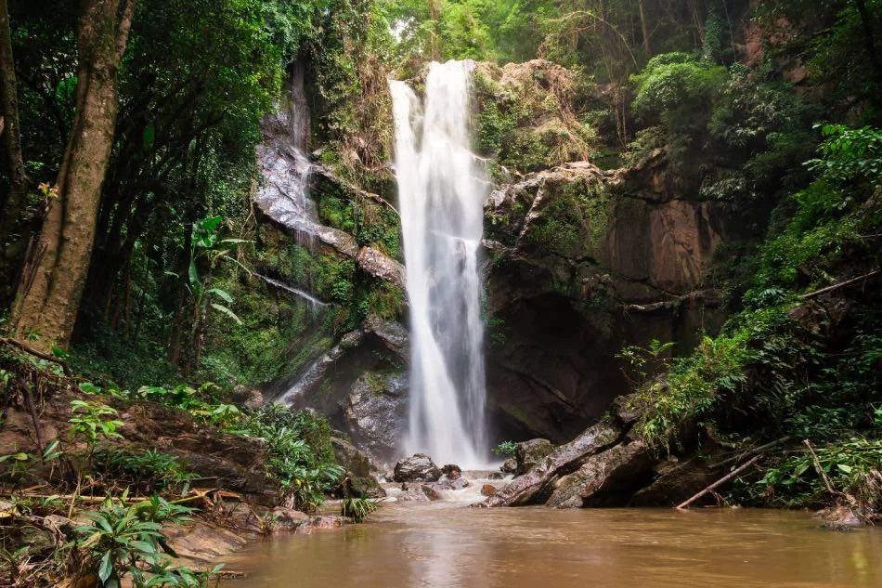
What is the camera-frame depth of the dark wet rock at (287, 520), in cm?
525.0
